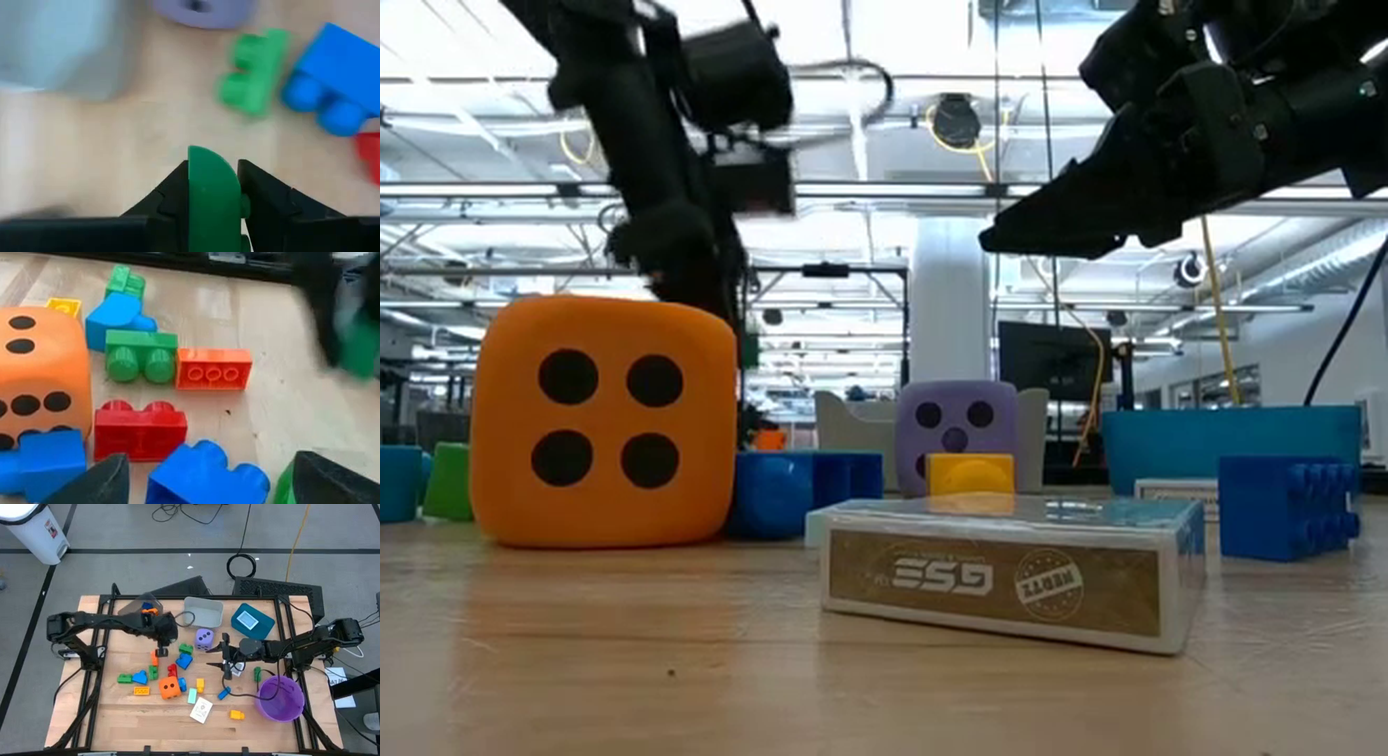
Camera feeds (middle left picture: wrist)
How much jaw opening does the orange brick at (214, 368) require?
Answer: ~0.037 m
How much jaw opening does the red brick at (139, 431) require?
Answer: ~0.037 m
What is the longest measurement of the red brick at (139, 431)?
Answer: ~0.062 m
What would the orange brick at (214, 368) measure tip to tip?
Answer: ~0.066 m
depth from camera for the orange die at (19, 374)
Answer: ~0.241 m
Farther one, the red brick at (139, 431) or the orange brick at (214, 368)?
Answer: The orange brick
